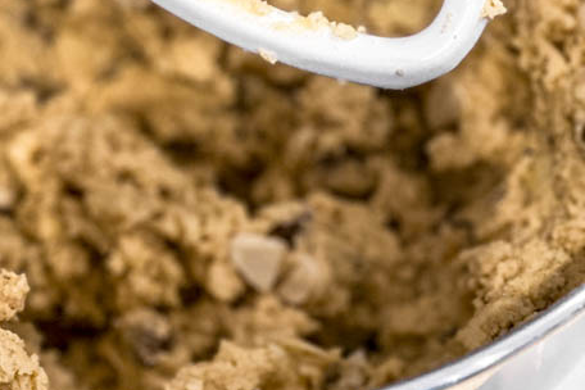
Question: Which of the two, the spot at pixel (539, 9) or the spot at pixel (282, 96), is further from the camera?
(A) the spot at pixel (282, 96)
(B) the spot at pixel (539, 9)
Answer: A

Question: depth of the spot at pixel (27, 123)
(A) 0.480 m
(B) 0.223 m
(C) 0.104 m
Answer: A

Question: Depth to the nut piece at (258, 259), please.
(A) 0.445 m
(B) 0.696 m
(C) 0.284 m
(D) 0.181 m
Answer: A

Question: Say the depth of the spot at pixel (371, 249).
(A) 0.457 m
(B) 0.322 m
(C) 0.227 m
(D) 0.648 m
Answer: A

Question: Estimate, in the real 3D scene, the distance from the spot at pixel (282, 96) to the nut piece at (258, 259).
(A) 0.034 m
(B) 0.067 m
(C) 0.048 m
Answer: B

